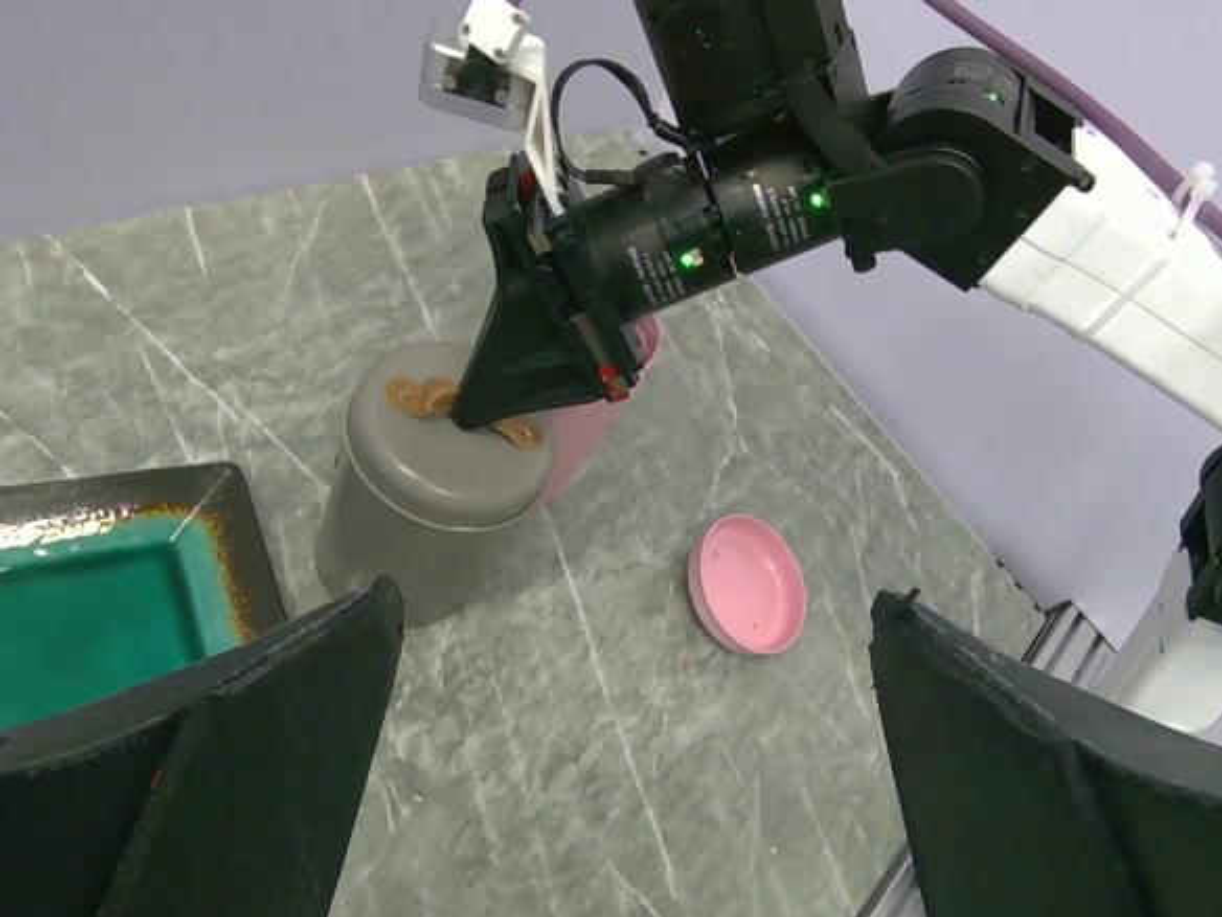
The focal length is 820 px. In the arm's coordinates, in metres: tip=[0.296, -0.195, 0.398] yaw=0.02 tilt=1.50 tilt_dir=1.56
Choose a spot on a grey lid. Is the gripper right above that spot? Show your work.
Grey lid: pixel (457, 480)
Where the gripper would land: (338, 910)
Offset right in the image ≈ -0.006 m (as if seen from straight overhead; perspective puts the point's pixel right of the landing spot)
Offset up in the image ≈ 0.169 m
Image right, in the arm's axes = (cos(yaw), sin(yaw)) = (cos(0.02), sin(0.02)) = (1.000, 0.020)
Image up, in the arm's axes = (-sin(yaw), cos(yaw)) = (-0.020, 1.000)
Move = offset right × image right + offset up × image up = -0.006 × (1.000, 0.020) + 0.169 × (-0.020, 1.000) = (-0.009, 0.169) m
Target = tip + move = (0.296, -0.195) + (-0.009, 0.169) = (0.287, -0.026) m
Distance to move = √((-0.009)² + 0.169²) = 0.169 m
Lined up (within 0.02 m)? 0.169 ≥ 0.02, so no
